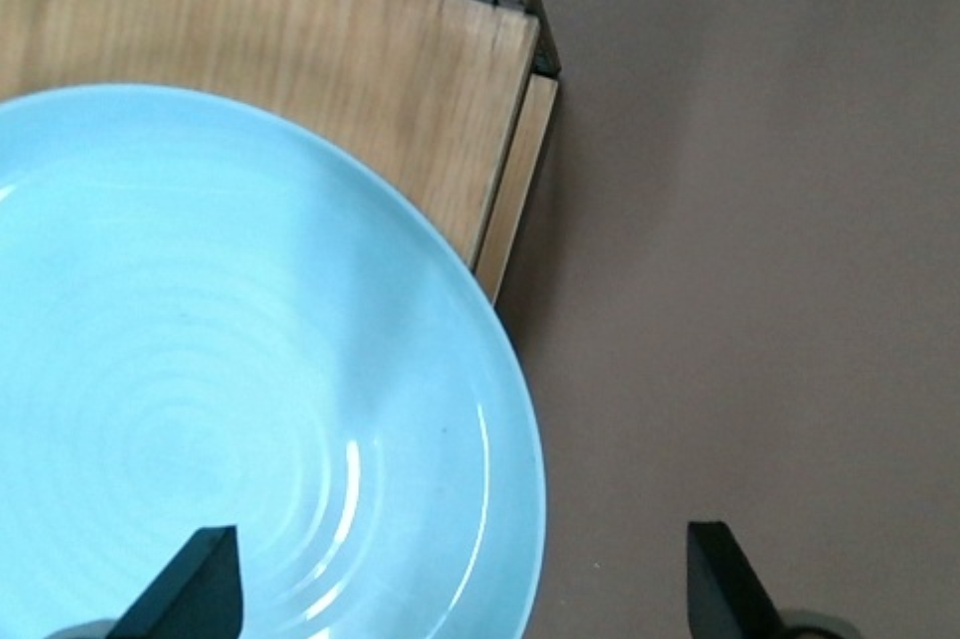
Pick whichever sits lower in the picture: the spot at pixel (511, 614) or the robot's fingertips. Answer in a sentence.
The spot at pixel (511, 614) is lower in the picture.

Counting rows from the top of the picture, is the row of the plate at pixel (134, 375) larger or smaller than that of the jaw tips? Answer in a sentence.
The row number is smaller for the plate at pixel (134, 375).

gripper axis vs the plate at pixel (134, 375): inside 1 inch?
Nope.

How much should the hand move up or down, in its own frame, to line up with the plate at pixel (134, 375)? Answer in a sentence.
In the end effector's frame, the vertical correction needed to align with the plate at pixel (134, 375) is 2.8 centimetres up.

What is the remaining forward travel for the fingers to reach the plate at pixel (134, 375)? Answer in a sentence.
Along where the gripper points, the separation between its tips and the plate at pixel (134, 375) is 2.7 centimetres.

